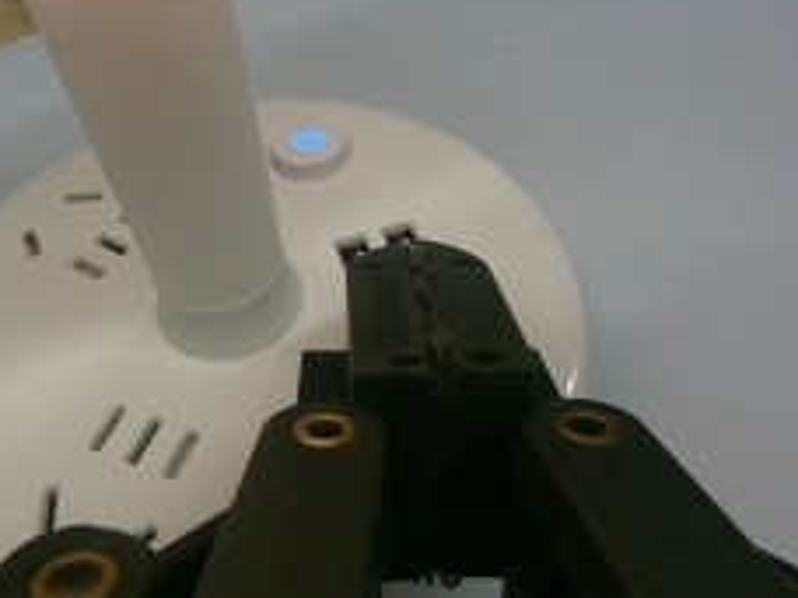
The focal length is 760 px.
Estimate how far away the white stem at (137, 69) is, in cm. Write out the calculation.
Actual span: about 2.1 cm
Edge pixels: (72, 100), (237, 24)
Span in pixels = sqrt((237 - 72)^2 + (100 - 24)^2) = 182 px
Depth = focal length * actual span / span in pixels = 760 * 2.1 / 182 = 8.8 cm
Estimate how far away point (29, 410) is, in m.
0.116
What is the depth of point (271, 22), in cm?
23.7
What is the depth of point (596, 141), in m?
0.189
